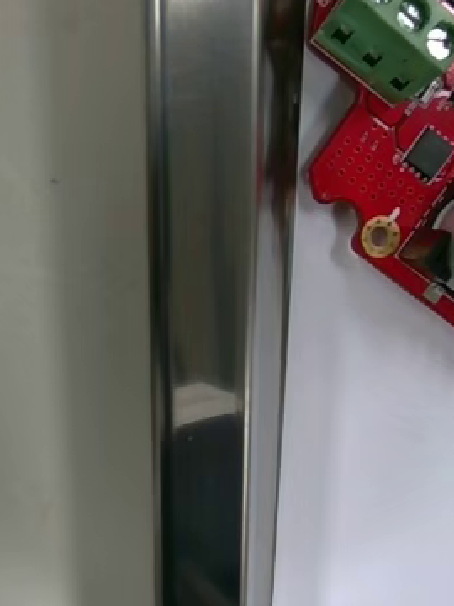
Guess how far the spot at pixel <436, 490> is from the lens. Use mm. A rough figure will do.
I'd say 119 millimetres.

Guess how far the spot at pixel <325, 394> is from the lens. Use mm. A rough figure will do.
I'd say 109 millimetres.

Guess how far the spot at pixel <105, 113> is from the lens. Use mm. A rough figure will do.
I'd say 94 millimetres.

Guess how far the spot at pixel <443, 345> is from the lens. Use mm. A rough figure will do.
I'd say 112 millimetres.

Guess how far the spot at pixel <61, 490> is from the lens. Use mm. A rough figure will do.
I'd say 104 millimetres.

